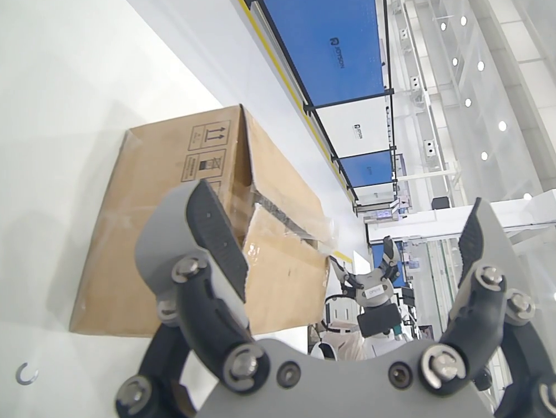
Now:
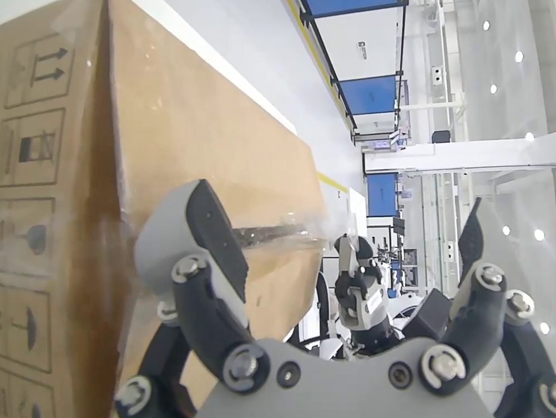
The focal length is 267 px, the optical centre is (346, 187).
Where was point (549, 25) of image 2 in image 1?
[524, 97]
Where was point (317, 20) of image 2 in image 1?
[317, 110]
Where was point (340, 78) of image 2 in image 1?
[340, 155]
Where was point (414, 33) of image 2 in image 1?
[404, 114]
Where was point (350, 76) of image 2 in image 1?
[349, 154]
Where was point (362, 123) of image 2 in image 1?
[362, 194]
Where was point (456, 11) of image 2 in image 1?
[439, 93]
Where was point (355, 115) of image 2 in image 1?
[356, 188]
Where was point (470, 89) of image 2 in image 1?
[463, 157]
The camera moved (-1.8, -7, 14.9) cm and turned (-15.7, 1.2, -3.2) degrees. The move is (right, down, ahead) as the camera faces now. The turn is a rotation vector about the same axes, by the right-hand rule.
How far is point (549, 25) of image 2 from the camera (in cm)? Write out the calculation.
In image 1: (524, 97)
Lens distortion: too large to triangulate
Estimated depth: about 434.6 cm
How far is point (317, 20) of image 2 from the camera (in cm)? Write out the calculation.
In image 1: (317, 110)
Lens distortion: small
With the camera's turn undone = (317, 110) rotated by (15.7, -1.2, 3.2) degrees = (314, 19)
Disparity in x = 314 - 317 = -3 px, too small to triangulate
Estimated depth: about 284.8 cm
